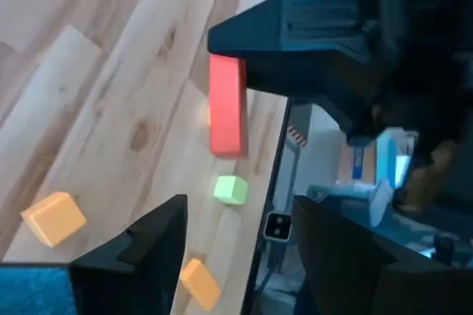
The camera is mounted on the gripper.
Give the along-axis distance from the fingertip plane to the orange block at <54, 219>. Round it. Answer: about 9 centimetres
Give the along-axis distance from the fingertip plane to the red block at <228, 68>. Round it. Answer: about 5 centimetres
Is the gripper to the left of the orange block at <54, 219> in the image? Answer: no
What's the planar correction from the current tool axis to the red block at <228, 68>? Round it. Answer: left: 1 centimetre, then up: 5 centimetres
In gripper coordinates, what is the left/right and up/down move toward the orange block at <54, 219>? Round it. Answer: left: 13 centimetres, then down: 6 centimetres
